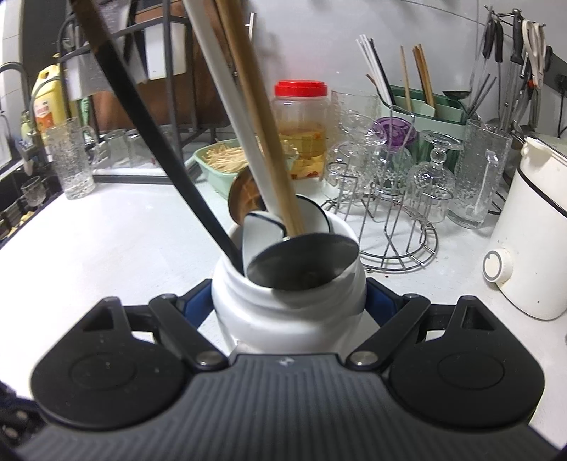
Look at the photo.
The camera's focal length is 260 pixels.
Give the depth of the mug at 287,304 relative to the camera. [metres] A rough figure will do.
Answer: 0.09 metres
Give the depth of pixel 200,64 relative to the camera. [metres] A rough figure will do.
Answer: 0.41 metres
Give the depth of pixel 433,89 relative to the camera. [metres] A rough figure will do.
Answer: 0.41 metres
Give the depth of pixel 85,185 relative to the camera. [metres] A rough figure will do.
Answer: 0.42 metres
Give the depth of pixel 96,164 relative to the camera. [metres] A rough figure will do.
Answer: 0.46 metres
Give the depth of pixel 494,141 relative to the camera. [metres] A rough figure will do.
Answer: 0.26 metres
